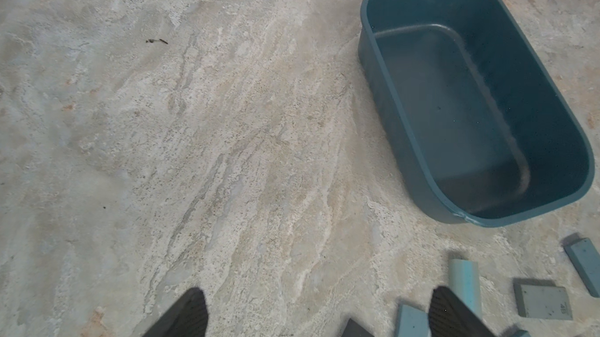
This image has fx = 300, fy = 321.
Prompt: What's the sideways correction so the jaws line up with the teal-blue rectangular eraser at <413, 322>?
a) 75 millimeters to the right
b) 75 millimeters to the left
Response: a) 75 millimeters to the right

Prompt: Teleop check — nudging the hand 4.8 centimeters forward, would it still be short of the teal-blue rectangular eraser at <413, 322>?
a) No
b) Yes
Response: b) Yes

